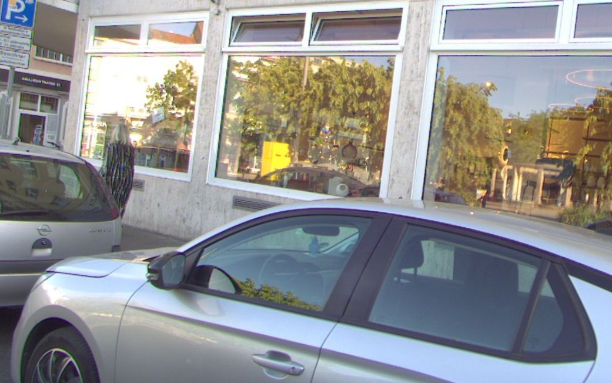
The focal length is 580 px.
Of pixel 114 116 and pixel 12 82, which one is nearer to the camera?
pixel 114 116

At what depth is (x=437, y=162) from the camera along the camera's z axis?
7.23 metres

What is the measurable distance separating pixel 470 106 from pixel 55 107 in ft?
64.0

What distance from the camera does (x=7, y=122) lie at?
27.2 m

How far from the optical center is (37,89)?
90.7 ft

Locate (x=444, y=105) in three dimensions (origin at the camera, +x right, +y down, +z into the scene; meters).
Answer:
(1.76, -1.05, 7.17)

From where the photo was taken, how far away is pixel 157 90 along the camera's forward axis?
1270 cm

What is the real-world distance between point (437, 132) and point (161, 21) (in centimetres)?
541

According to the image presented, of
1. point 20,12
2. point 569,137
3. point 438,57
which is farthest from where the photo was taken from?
point 569,137

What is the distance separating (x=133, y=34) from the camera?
485 inches

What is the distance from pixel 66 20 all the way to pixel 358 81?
770 centimetres

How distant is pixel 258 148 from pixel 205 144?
25.5m

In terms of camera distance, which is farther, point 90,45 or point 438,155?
point 90,45

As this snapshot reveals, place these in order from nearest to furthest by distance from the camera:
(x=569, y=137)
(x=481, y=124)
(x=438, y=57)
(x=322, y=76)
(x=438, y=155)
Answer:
(x=438, y=57) → (x=438, y=155) → (x=322, y=76) → (x=569, y=137) → (x=481, y=124)

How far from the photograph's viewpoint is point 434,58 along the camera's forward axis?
22.4ft

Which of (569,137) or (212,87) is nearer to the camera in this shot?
(212,87)

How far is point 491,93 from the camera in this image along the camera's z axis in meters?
14.5

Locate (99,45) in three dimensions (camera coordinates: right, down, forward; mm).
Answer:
(-3777, -2635, 11634)

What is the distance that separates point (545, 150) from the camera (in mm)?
11307

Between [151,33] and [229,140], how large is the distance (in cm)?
251

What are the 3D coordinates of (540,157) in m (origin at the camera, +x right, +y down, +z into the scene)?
(4.74, -0.67, 11.16)

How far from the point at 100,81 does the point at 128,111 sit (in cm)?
84

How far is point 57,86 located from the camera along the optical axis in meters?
27.9
